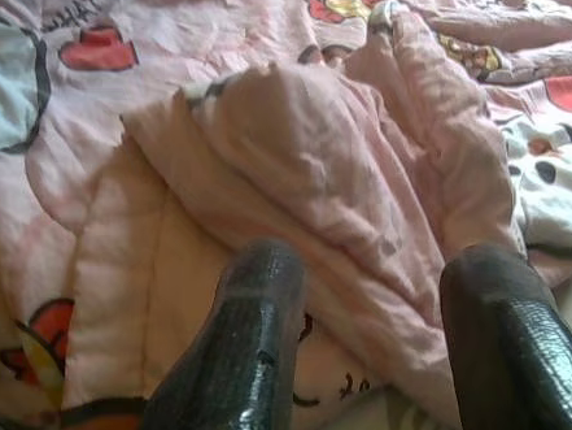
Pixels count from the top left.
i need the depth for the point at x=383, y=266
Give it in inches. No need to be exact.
10 in
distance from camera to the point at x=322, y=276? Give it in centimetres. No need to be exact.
26 cm
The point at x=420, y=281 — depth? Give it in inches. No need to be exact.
11 in
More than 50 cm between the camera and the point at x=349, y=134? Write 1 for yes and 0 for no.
0
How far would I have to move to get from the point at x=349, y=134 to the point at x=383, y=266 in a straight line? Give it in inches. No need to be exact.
3 in
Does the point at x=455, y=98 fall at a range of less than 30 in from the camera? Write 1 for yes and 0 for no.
1
